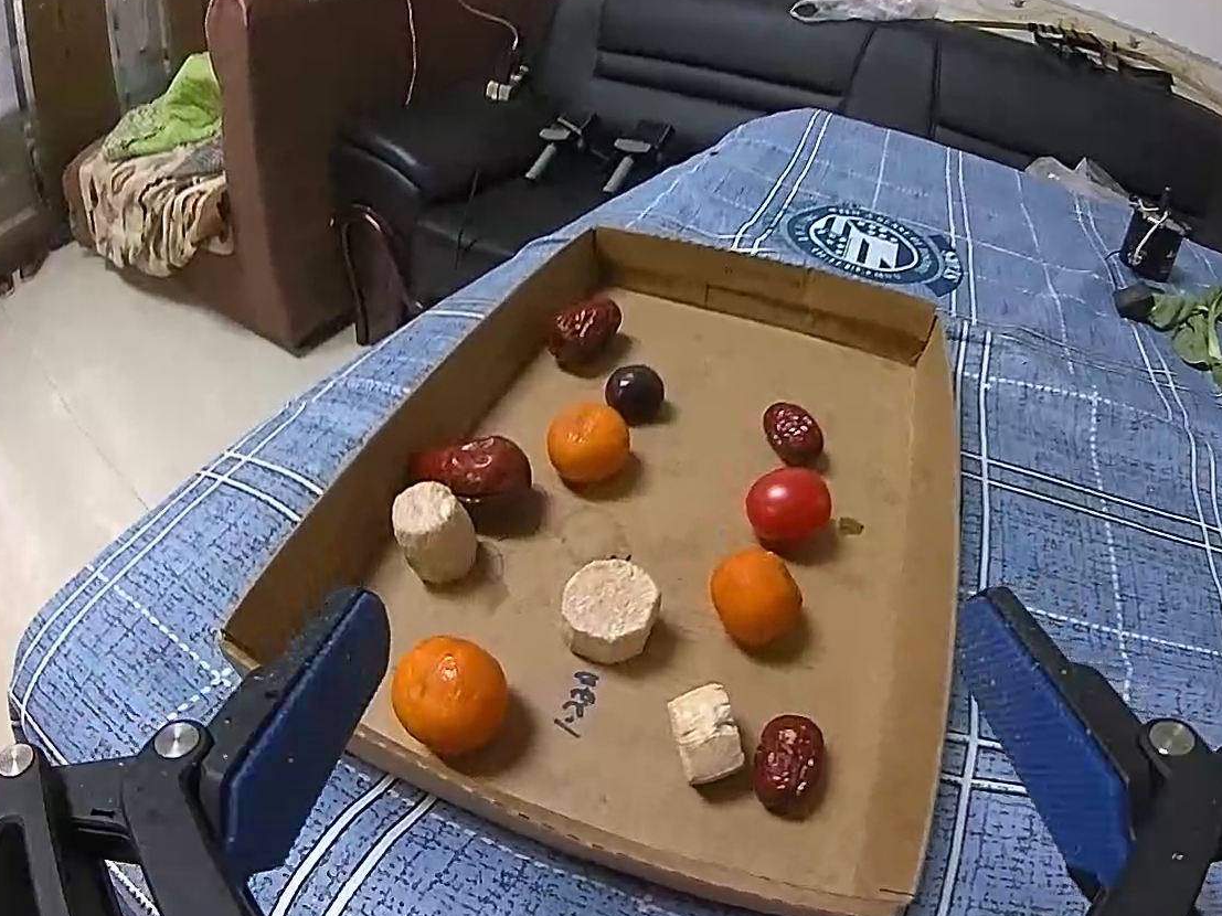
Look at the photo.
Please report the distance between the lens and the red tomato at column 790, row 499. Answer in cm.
Around 24.3 cm.
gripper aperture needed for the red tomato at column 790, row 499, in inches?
Around 1.2 in.
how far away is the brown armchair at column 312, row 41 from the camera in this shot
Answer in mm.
Around 1123 mm.
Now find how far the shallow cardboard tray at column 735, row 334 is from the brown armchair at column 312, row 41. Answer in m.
Around 1.291 m.
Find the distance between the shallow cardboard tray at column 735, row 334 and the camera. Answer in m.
Around 0.366 m.
